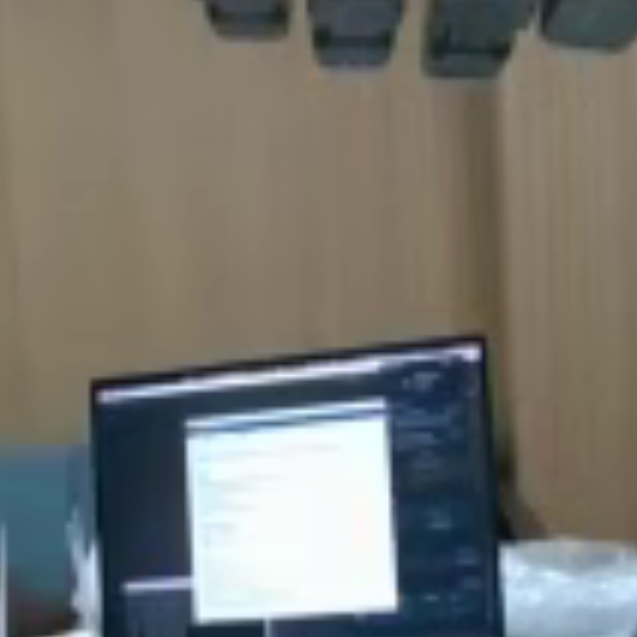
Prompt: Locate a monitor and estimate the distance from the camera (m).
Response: (303,519), 1.10 m

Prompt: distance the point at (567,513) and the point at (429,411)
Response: 1.68 m

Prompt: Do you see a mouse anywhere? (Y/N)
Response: N

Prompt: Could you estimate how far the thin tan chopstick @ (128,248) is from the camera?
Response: I don't see any thin tan chopstick in this image.

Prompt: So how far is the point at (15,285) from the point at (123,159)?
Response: 0.51 m

